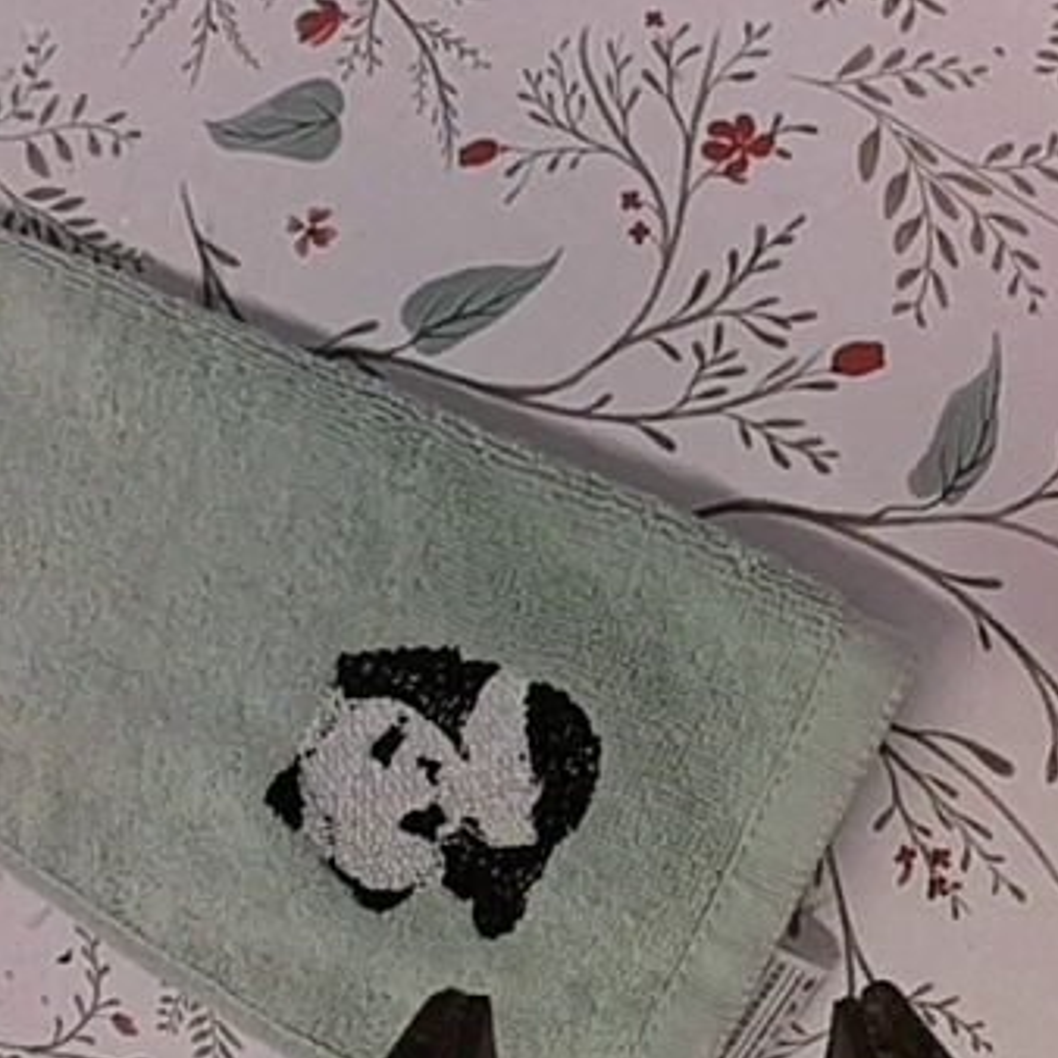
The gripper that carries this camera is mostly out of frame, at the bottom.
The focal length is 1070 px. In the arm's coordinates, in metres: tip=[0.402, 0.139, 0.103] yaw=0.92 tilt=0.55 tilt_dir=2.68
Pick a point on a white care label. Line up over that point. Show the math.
White care label: pixel (799, 965)
Spot straight below the gripper: (716, 825)
Offset right in the image ≈ 0.015 m
Offset up in the image ≈ -0.028 m
Image right, in the arm's axes = (cos(yaw), sin(yaw)) = (cos(0.92), sin(0.92)) = (0.606, 0.796)
Image up, in the arm's axes = (-sin(yaw), cos(yaw)) = (-0.796, 0.606)
Move = offset right × image right + offset up × image up = 0.015 × (0.606, 0.796) + (-0.028) × (-0.796, 0.606) = (0.031, -0.005) m
Goal = tip + move = (0.402, 0.139) + (0.031, -0.005) = (0.433, 0.134) m
Length of the move = √(0.031² + (-0.005)²) = 0.031 m
Lined up already (within 0.02 m)? 0.031 ≥ 0.02, so no
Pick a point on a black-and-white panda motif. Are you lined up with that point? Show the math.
Black-and-white panda motif: pixel (442, 768)
Spot straight below the gripper: (716, 825)
Offset right in the image ≈ -0.052 m
Offset up in the image ≈ 0.009 m
Image right, in the arm's axes = (cos(yaw), sin(yaw)) = (cos(0.92), sin(0.92)) = (0.606, 0.796)
Image up, in the arm's axes = (-sin(yaw), cos(yaw)) = (-0.796, 0.606)
Move = offset right × image right + offset up × image up = -0.052 × (0.606, 0.796) + 0.009 × (-0.796, 0.606) = (-0.039, -0.036) m
Goal = tip + move = (0.402, 0.139) + (-0.039, -0.036) = (0.363, 0.103) m
Length of the move = √((-0.039)² + (-0.036)²) = 0.053 m
Lined up (within 0.02 m)? 0.053 ≥ 0.02, so no
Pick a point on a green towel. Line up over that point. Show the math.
Green towel: pixel (352, 705)
Spot straight below the gripper: (716, 825)
Offset right in the image ≈ -0.070 m
Offset up in the image ≈ 0.022 m
Image right, in the arm's axes = (cos(yaw), sin(yaw)) = (cos(0.92), sin(0.92)) = (0.606, 0.796)
Image up, in the arm's axes = (-sin(yaw), cos(yaw)) = (-0.796, 0.606)
Move = offset right × image right + offset up × image up = -0.070 × (0.606, 0.796) + 0.022 × (-0.796, 0.606) = (-0.060, -0.042) m
Goal = tip + move = (0.402, 0.139) + (-0.060, -0.042) = (0.342, 0.097) m
Length of the move = √((-0.060)² + (-0.042)²) = 0.073 m
Lined up already (within 0.02 m)? 0.073 ≥ 0.02, so no
